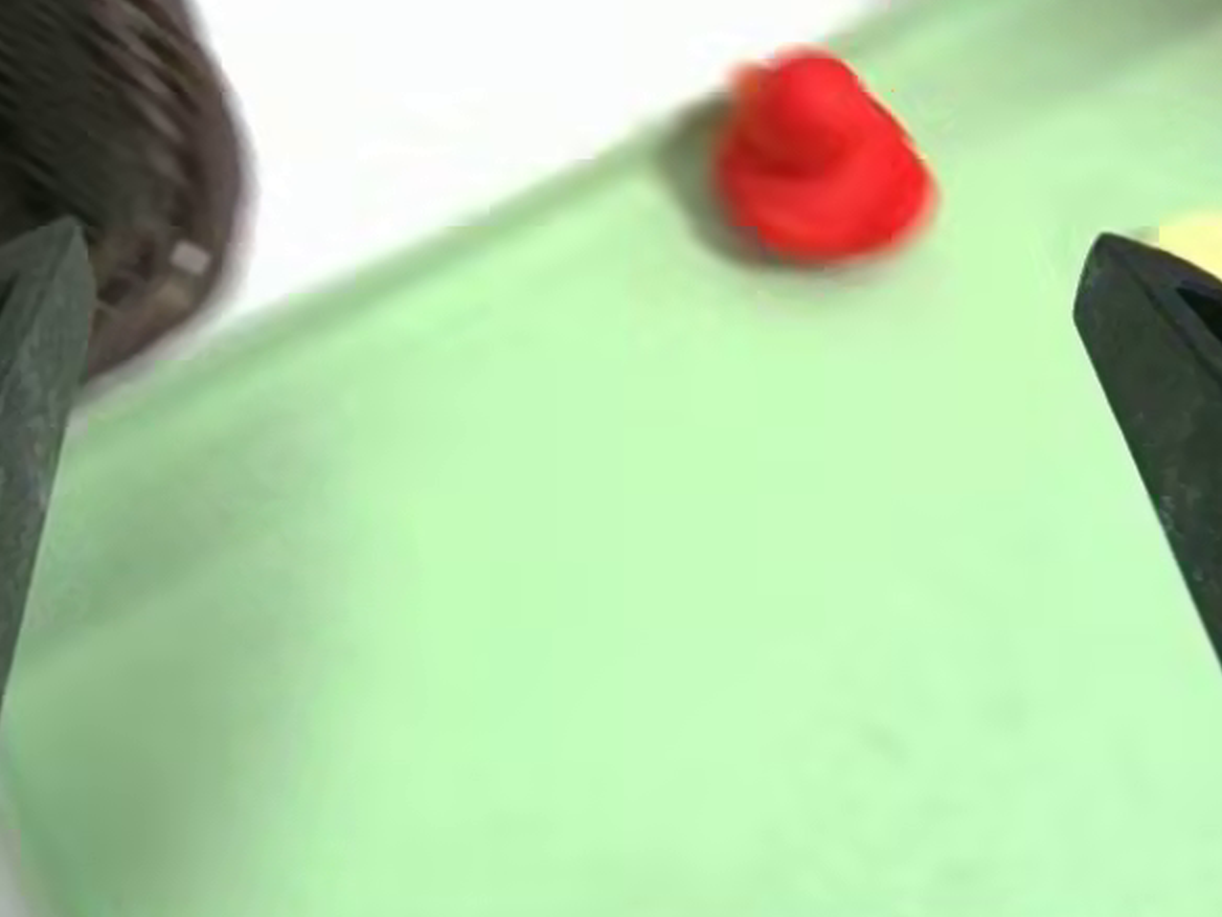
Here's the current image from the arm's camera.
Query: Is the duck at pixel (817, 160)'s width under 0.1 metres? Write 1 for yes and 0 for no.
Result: 1
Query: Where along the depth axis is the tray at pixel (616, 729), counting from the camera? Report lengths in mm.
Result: 279 millimetres
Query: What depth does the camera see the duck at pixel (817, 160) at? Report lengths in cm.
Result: 30.1 centimetres
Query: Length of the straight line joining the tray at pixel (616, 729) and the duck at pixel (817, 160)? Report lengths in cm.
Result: 13.1 centimetres
